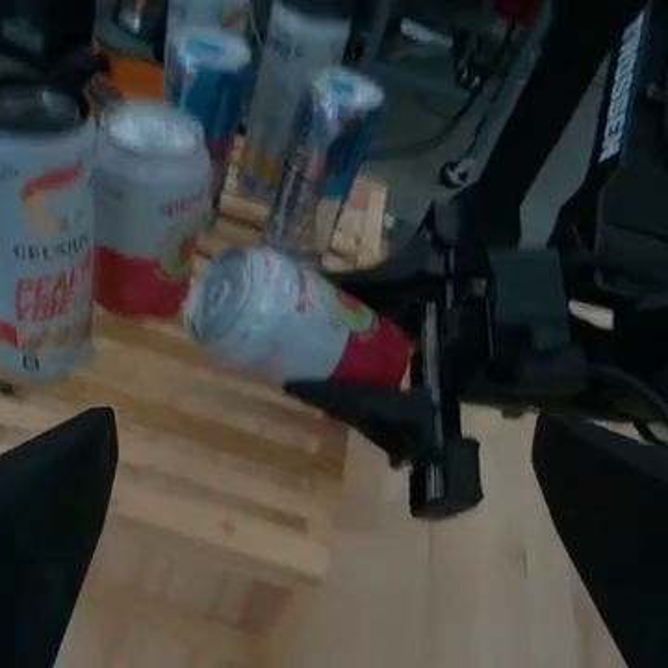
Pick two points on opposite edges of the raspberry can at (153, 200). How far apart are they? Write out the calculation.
True span ≈ 12.9 cm
Edge pixels: (153, 104), (153, 316)
Span in the image = 316 − 104 = 212 px
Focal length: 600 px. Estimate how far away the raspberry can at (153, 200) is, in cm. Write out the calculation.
Distance = focal length × true span / span in the image = 600 × 12.9 / 212 = 36.5 cm
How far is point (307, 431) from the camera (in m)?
0.36
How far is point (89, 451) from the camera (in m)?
0.09
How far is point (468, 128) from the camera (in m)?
3.15
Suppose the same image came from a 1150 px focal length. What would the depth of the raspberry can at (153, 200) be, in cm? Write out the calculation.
Distance = focal length × true span / span in the image = 1150 × 12.9 / 212 = 70.0 cm
